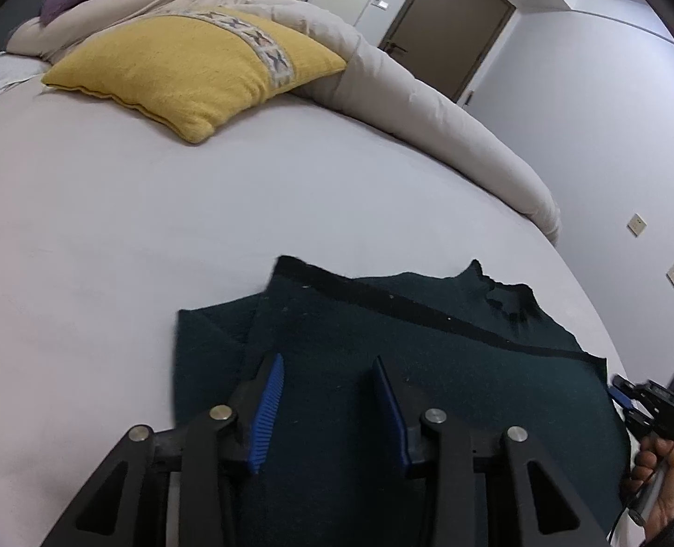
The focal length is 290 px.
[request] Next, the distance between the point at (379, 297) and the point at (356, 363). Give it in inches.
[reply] 1.8
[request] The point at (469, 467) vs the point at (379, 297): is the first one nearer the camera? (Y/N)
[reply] Y
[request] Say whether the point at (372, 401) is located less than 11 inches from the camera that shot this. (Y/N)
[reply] Y
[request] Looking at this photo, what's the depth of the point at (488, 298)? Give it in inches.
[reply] 9.2
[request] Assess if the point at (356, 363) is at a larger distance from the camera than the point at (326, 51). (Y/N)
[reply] N
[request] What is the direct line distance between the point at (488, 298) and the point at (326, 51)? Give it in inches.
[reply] 19.0
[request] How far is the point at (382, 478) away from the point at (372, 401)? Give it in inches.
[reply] 1.4
